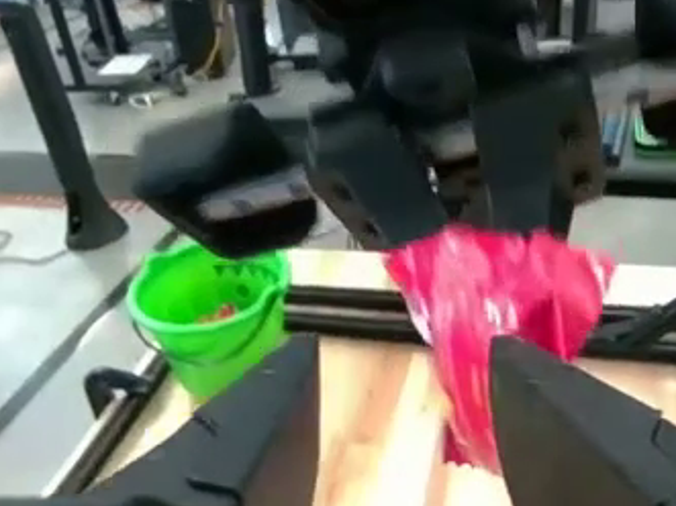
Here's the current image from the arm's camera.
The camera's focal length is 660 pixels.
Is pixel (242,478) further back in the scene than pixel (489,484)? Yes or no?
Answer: no
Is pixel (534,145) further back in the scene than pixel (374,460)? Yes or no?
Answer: no
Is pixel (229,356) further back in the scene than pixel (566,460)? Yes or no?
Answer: yes
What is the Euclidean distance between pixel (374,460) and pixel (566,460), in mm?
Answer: 580
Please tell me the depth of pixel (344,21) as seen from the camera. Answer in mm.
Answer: 172
